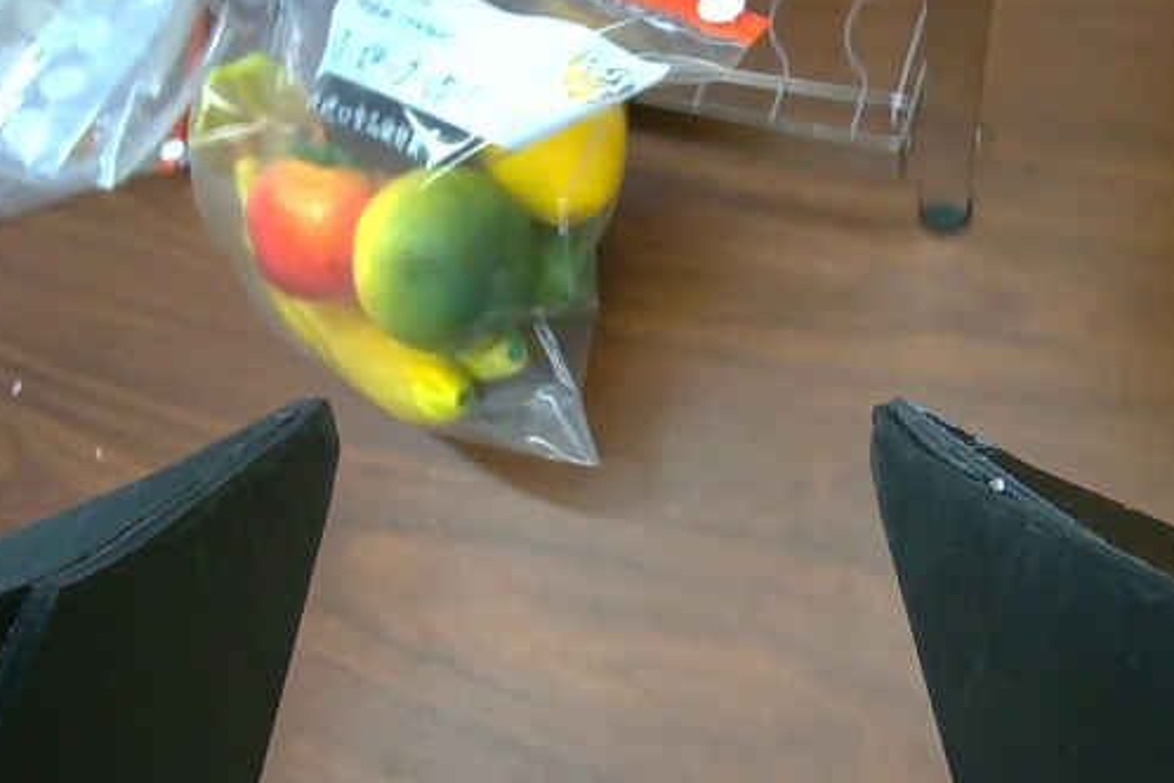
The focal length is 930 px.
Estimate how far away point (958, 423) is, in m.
0.394
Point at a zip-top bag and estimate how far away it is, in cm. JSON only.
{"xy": [423, 222], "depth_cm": 34.1}
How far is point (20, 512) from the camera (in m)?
0.527
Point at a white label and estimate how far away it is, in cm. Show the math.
Position in the image: (472, 60)
Endpoints: (472, 133), (508, 13)
Size in pixels = sqrt((508 - 472)^2 + (133 - 13)^2) = 125 px
Physical size ≈ 4.7 cm
Distance = focal length * physical size / size in pixels = 930 * 4.7 / 125 = 35.0 cm
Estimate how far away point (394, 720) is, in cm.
41.7
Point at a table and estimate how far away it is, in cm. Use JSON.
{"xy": [729, 505], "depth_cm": 40.9}
